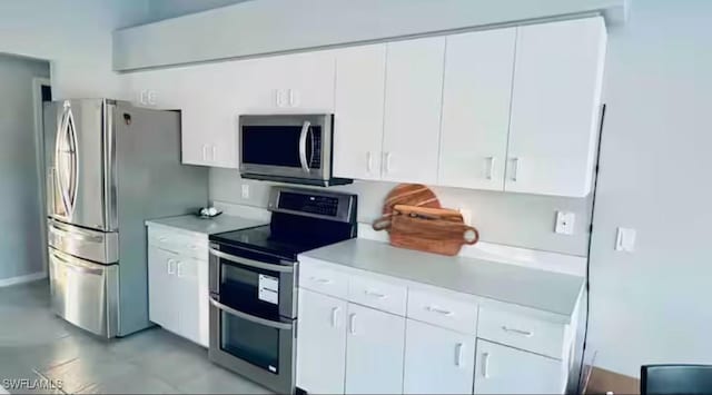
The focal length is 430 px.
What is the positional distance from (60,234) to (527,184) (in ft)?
11.3

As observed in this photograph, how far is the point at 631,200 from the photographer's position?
212 centimetres

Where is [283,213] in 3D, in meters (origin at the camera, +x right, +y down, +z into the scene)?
(-0.54, 0.11, 3.19)

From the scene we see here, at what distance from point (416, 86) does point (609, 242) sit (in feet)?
4.09

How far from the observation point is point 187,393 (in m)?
2.60

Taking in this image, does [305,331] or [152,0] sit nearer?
[305,331]

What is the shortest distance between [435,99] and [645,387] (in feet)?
4.82

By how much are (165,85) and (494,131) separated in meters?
2.69

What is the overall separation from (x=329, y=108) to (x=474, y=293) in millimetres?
1336

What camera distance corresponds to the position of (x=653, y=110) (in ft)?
6.70

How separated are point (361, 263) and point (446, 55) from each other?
115cm

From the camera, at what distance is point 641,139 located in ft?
6.82

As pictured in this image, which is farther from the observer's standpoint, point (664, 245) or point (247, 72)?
point (247, 72)

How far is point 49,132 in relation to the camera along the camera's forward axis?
344 centimetres

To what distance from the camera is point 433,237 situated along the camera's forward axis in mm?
2586

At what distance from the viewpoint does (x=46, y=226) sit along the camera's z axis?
14.3ft

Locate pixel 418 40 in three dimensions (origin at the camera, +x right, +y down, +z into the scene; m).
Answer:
(0.32, -0.81, 2.24)

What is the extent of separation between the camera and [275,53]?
283 centimetres

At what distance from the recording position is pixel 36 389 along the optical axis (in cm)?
256

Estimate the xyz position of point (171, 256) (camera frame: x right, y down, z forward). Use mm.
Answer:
(-1353, 433, 3191)

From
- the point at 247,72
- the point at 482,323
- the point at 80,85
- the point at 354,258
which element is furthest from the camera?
the point at 80,85

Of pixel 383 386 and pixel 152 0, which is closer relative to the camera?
pixel 383 386

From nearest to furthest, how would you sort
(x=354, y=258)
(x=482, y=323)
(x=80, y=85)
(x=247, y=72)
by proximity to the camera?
(x=482, y=323) → (x=354, y=258) → (x=247, y=72) → (x=80, y=85)
